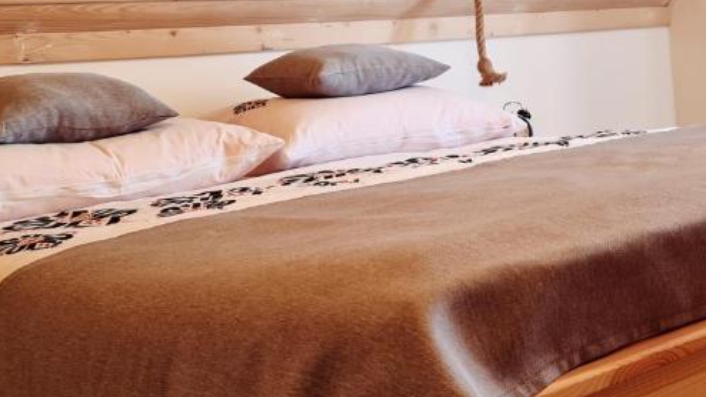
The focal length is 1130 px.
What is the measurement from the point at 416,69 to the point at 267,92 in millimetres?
440

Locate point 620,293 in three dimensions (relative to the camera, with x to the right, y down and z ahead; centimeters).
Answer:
(26, 9, 109)

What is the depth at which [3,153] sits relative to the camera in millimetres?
2243

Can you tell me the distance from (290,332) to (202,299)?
0.64ft

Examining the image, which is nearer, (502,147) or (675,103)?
(502,147)

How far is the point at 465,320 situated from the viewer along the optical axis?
97 centimetres

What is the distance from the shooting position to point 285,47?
332 cm

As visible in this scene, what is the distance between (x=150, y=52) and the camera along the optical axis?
306cm

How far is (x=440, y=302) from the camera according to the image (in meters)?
0.97

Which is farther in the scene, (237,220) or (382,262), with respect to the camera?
(237,220)

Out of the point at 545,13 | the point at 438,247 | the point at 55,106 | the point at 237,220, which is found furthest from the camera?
the point at 545,13

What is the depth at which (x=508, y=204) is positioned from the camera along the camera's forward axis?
55.5 inches

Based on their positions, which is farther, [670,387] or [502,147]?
[502,147]

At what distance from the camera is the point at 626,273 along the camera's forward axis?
1.10 m

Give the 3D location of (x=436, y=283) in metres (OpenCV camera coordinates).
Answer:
(0.07, 0.08, 1.00)

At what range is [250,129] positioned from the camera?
8.54 feet

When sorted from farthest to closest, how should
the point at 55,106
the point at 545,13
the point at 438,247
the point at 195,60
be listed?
1. the point at 545,13
2. the point at 195,60
3. the point at 55,106
4. the point at 438,247

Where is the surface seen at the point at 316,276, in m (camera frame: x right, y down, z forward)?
(-0.04, 0.08, 1.12)

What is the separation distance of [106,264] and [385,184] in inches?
25.2

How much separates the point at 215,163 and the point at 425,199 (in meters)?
0.92

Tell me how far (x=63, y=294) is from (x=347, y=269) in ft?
1.69

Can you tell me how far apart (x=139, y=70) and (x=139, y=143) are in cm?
67

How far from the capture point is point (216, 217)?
1766mm
